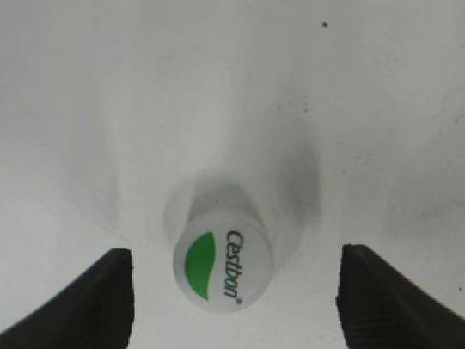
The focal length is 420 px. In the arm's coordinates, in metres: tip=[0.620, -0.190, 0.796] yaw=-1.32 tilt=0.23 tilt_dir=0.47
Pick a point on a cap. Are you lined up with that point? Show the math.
Cap: at (223, 262)
Where the gripper would land: (238, 272)
Gap right in the image: about -0.004 m
Gap up in the image: about 0.003 m
Image right, in the arm's axes = (cos(yaw), sin(yaw)) = (cos(-1.32), sin(-1.32)) = (0.248, -0.969)
Image up, in the arm's axes = (-sin(yaw), cos(yaw)) = (0.969, 0.248)
Move = gap right * image right + gap up * image up = -0.004 * (0.248, -0.969) + 0.003 * (0.969, 0.248) = (0.002, 0.005) m
Goal = tip + move = (0.620, -0.190) + (0.002, 0.005) = (0.622, -0.185) m
Distance to move = sqrt(0.002^2 + 0.005^2) = 0.005 m
Lined up (within 0.02 m)? 0.005 < 0.02, so yes
